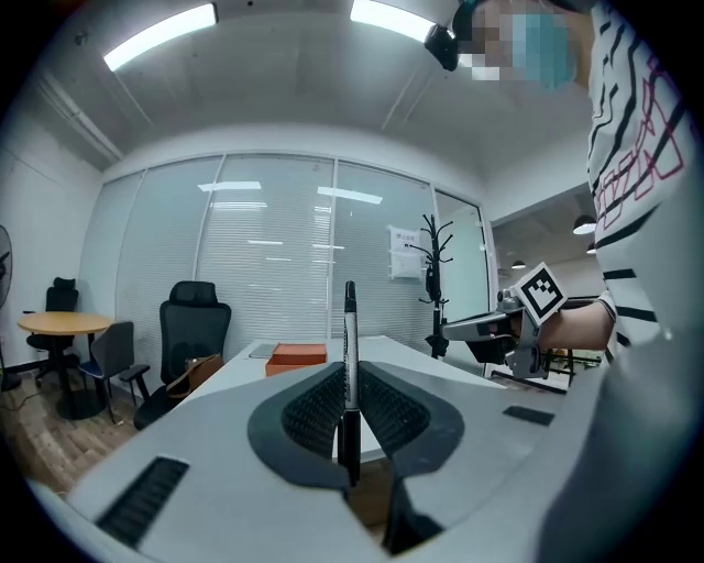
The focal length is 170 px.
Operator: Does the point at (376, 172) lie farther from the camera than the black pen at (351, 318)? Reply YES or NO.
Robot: YES
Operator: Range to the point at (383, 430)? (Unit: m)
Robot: 0.075 m from the camera.
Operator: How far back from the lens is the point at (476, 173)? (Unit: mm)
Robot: Roughly 2018 mm from the viewpoint.
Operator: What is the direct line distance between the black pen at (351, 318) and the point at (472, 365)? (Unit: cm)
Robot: Looks like 251.0 cm.
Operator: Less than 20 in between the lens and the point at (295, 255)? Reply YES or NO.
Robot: NO
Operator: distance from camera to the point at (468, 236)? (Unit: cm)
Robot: It's 188.0 cm away.
